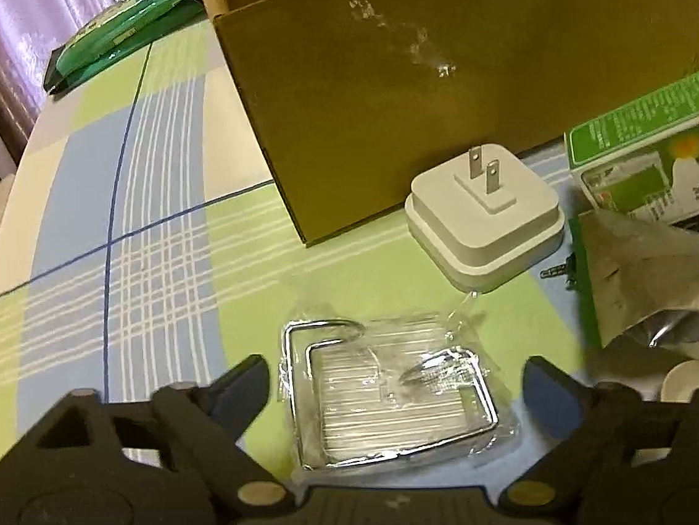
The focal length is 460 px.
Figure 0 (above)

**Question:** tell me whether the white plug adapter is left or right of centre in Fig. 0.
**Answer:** right

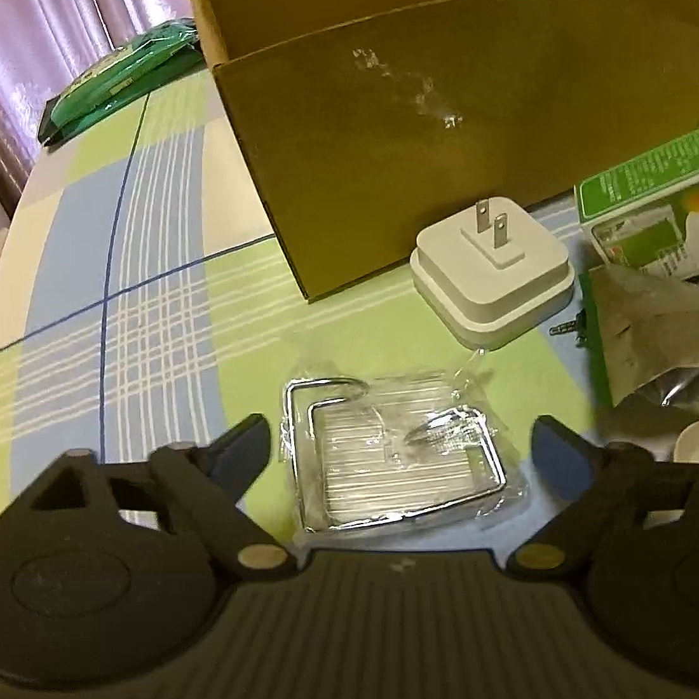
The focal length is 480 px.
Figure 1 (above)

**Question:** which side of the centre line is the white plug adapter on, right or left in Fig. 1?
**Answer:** right

